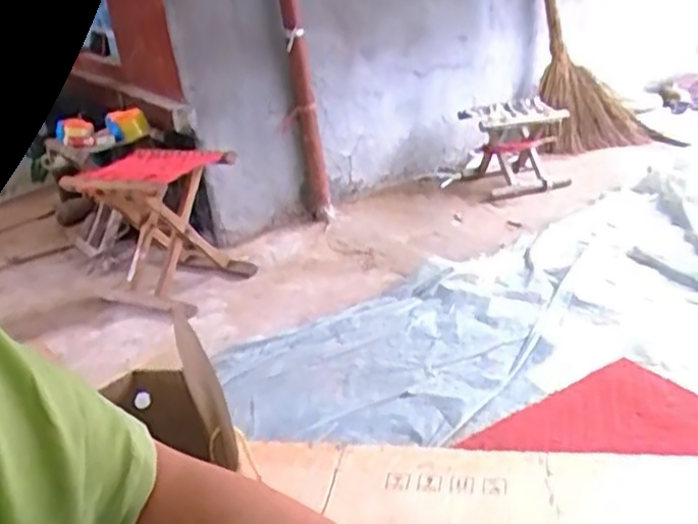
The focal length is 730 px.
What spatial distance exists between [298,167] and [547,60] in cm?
105.1

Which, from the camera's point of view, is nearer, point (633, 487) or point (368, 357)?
point (633, 487)

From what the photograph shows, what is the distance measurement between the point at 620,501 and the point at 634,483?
3.3cm

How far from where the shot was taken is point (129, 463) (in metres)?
0.344

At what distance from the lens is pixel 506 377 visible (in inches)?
51.42

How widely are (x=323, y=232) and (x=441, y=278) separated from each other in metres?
0.577

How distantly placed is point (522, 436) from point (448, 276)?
565 millimetres

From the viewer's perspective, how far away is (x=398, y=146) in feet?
7.605

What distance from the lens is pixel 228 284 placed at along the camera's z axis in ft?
6.059

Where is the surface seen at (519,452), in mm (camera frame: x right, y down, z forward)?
(253, 282, 1082)

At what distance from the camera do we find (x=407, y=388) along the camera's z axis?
128.8cm

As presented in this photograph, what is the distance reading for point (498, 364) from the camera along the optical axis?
1.355 m

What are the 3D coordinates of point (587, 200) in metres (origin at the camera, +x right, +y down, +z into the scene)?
(0.721, -0.186, 2.201)

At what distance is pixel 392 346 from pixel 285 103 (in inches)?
33.16

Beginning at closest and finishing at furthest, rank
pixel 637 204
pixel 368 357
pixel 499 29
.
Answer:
pixel 368 357
pixel 637 204
pixel 499 29

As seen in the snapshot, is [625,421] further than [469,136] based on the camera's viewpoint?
No

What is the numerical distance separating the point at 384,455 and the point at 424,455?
68 millimetres

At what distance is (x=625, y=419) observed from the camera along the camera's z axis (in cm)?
115.2

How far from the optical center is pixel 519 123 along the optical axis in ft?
7.352

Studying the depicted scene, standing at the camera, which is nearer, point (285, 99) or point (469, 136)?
point (285, 99)

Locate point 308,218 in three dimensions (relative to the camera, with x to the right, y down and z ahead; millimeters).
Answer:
(-121, -129, 2169)

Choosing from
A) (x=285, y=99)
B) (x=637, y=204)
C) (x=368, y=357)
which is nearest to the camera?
(x=368, y=357)

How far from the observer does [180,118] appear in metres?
1.940
